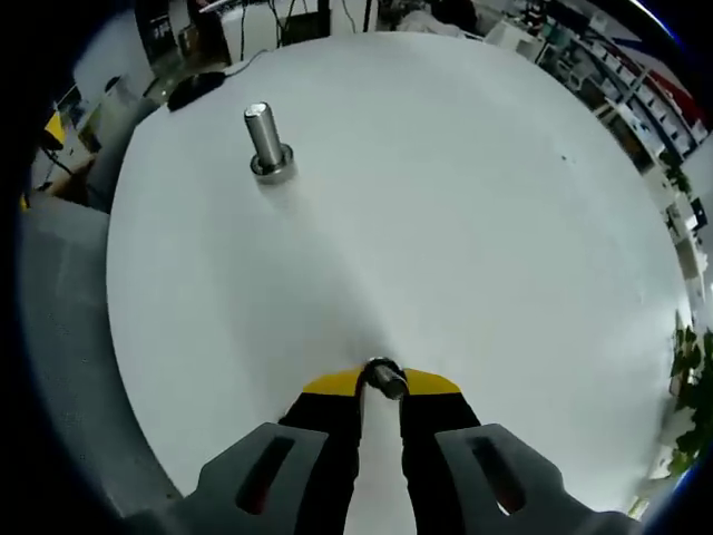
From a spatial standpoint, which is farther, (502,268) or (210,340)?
(502,268)

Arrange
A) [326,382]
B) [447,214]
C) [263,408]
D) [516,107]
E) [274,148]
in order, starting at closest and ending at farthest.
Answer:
[326,382]
[263,408]
[274,148]
[447,214]
[516,107]

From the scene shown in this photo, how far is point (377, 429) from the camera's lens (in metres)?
0.12

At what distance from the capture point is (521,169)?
7.94 inches

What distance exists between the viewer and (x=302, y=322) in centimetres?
14.0

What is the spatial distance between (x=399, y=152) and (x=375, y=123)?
4.8 cm

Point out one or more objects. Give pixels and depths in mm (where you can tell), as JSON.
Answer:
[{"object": "washer", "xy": [384, 377]}, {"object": "threaded stud", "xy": [267, 140], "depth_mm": 137}]

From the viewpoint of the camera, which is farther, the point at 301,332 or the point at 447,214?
the point at 447,214

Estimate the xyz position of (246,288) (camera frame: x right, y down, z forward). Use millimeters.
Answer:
(-84, 14, 144)

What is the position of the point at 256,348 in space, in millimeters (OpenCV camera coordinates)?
(-73, 52, 132)

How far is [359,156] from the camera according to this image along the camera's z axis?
18.6 centimetres

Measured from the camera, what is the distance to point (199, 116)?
0.684 ft

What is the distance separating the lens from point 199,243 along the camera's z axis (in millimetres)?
151

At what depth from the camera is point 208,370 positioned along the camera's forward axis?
0.402 feet

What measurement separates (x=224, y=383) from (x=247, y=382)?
0.02 metres

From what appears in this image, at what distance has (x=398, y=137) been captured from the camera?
0.20 metres

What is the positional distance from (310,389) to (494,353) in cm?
12.3

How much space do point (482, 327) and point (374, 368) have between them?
0.258 feet
